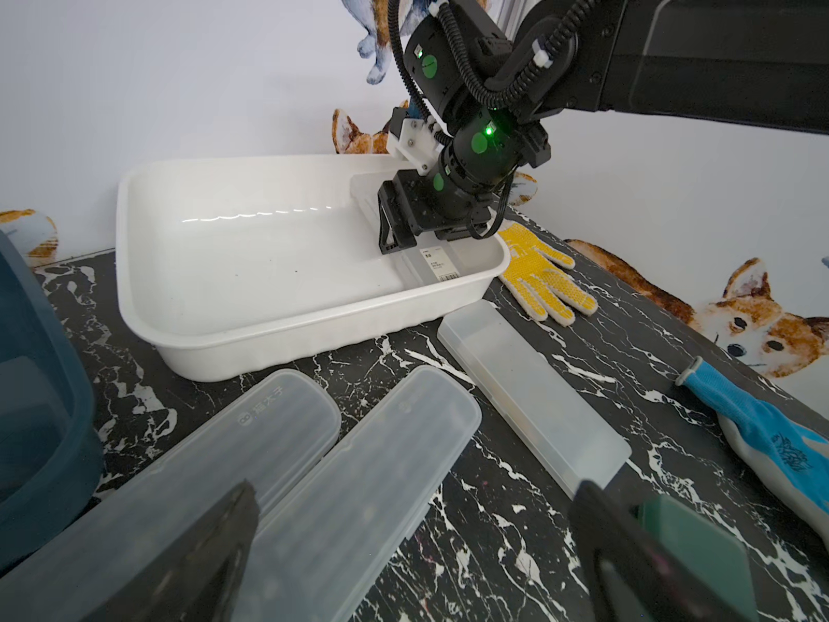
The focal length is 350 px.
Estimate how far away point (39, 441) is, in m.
0.227
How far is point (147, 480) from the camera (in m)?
0.220
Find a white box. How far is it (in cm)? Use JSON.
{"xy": [309, 324], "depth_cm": 26.1}
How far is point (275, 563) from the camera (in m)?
0.212
